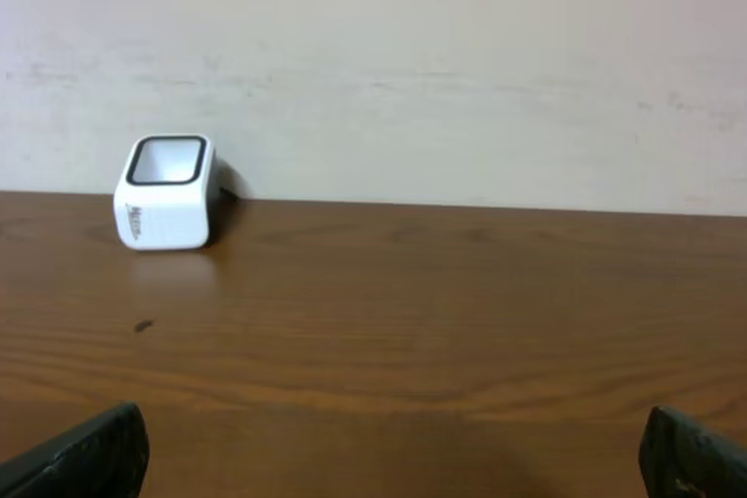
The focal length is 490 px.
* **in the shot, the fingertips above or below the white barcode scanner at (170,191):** below
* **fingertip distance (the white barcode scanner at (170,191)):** 44.8 centimeters
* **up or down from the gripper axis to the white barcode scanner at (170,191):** down
